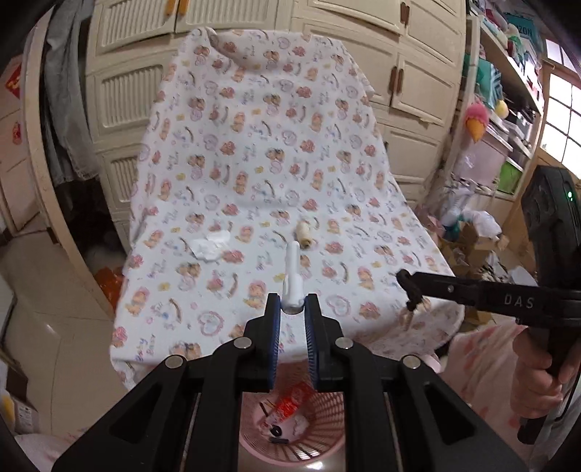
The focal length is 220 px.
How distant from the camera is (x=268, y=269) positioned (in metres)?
0.327

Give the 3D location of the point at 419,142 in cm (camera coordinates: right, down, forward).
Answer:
(53.2, -41.0, 73.2)

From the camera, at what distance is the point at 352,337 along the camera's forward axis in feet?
0.839

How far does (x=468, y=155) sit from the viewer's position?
71.2 centimetres

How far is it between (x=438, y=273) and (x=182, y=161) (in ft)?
1.839

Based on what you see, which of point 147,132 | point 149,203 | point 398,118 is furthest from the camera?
point 398,118

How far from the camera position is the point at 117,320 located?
21.4 centimetres

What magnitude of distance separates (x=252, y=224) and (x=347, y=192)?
0.765 feet

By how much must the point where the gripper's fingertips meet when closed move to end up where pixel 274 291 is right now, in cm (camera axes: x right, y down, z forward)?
(-1.9, 3.2, 16.6)

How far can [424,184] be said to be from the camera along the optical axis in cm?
88.5

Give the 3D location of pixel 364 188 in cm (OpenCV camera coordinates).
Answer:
(18.0, -12.9, 50.6)

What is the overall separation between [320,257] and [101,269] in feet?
2.596

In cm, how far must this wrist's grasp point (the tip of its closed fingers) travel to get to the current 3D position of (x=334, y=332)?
4.7

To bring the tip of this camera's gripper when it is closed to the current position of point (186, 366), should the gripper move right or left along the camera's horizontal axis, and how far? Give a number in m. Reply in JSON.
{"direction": "left", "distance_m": 0.035}

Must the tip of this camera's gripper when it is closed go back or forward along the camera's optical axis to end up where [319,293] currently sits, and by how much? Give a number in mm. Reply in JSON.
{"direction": "forward", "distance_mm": 170}

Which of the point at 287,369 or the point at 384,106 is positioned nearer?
the point at 287,369

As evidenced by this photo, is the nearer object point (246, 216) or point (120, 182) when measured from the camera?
point (246, 216)

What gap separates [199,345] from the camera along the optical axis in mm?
220

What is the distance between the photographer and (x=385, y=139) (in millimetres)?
701

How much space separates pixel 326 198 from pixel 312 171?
0.066 m

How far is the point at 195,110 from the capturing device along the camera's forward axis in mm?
384

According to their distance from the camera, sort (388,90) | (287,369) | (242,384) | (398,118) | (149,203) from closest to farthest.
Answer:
(242,384)
(149,203)
(287,369)
(388,90)
(398,118)

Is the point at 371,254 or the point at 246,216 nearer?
the point at 371,254

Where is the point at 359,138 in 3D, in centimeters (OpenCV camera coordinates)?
(16.9, -24.8, 47.6)

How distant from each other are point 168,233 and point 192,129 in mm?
227

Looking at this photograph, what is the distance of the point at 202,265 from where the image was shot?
0.317 metres

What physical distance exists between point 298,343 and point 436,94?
3.188 ft
